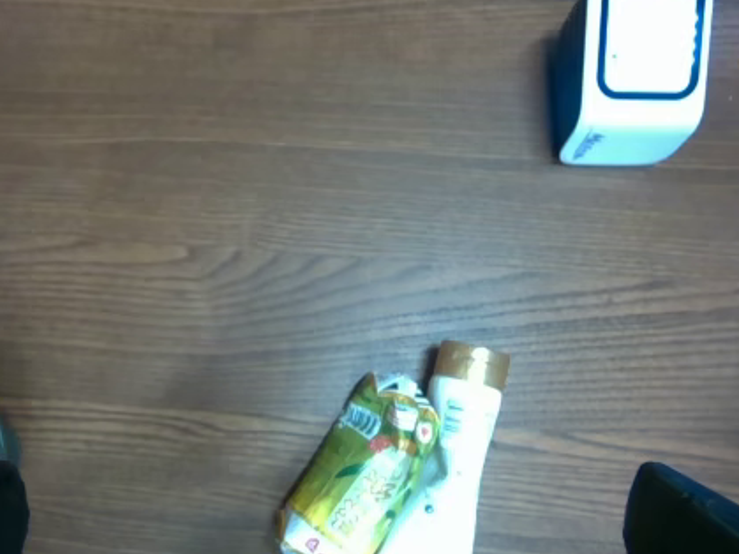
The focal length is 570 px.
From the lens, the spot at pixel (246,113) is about 46 cm away.
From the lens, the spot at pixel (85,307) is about 41 cm away.
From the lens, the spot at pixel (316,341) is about 42 cm away.
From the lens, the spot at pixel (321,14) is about 49 cm away.
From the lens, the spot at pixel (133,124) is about 45 cm away.
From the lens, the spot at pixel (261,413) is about 41 cm away.
